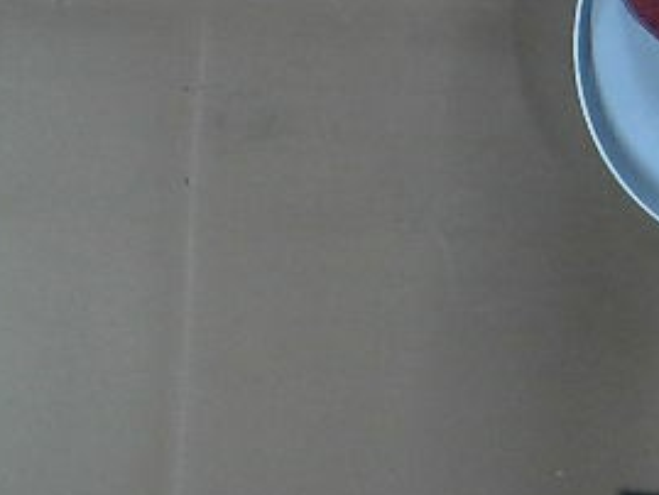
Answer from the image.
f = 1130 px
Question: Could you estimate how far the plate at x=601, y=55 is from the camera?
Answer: 45.5 centimeters from the camera.

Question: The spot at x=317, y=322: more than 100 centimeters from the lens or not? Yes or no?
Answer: no

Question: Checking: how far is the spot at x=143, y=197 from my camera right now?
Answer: About 45.6 centimeters.

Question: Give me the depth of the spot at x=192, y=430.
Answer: I'd say 48.3 centimeters.

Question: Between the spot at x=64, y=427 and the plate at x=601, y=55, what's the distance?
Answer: roughly 26.5 centimeters

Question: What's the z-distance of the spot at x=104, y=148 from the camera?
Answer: It's roughly 44.9 centimeters from the lens.

